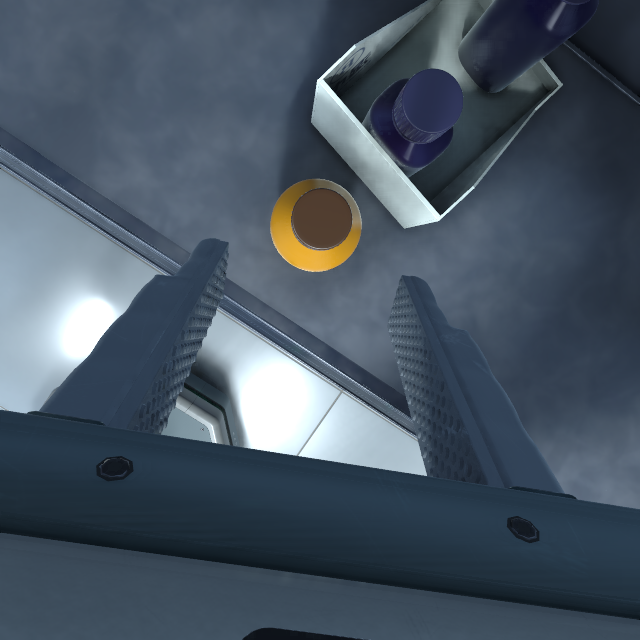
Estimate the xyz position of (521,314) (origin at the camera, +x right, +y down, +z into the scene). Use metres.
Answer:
(0.170, -0.005, 0.433)

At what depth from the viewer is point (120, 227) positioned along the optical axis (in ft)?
1.333

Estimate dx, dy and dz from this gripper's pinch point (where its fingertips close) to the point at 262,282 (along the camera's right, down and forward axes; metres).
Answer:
(-0.043, -0.017, 0.209)

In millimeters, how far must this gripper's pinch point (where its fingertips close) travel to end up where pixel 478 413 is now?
103

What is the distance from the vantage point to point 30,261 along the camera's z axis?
58.34 inches

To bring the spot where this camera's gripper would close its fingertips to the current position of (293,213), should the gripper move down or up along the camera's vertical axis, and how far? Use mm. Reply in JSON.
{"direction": "up", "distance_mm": 41}

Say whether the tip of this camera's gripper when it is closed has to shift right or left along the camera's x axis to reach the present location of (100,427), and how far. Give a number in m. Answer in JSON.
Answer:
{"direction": "left", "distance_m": 0.029}

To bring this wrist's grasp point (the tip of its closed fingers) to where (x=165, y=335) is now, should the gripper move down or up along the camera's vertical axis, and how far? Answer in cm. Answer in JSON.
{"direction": "down", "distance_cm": 1.8}

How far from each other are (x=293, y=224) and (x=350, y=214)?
0.030m

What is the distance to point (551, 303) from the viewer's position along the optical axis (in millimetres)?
433

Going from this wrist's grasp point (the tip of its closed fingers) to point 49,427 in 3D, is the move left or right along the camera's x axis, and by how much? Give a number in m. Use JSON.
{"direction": "left", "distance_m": 0.036}

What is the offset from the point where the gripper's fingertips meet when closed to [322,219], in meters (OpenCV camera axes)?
(0.005, -0.038, 0.056)

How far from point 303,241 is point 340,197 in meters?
0.029

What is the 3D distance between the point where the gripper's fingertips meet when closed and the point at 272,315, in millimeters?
216

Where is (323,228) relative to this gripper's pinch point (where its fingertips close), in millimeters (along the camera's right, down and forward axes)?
(5, -33, 57)

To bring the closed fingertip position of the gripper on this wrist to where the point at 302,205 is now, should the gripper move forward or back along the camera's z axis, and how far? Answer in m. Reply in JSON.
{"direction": "forward", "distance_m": 0.055}

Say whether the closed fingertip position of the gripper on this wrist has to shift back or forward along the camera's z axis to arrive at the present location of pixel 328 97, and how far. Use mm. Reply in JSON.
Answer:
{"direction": "forward", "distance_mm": 105}

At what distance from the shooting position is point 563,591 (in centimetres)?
6.6

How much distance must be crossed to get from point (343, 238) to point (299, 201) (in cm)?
2.9

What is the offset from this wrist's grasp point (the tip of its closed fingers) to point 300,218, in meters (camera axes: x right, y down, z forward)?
(-0.006, -0.038, 0.056)
